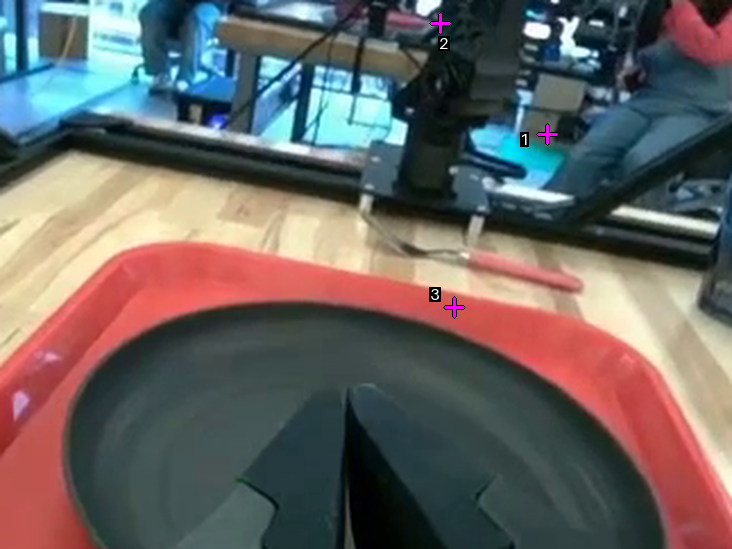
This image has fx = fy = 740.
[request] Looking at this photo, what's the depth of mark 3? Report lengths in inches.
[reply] Around 20.5 in.
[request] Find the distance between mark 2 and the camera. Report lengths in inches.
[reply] I'd say 26.7 in.
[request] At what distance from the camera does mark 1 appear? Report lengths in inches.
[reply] About 149.2 in from the camera.
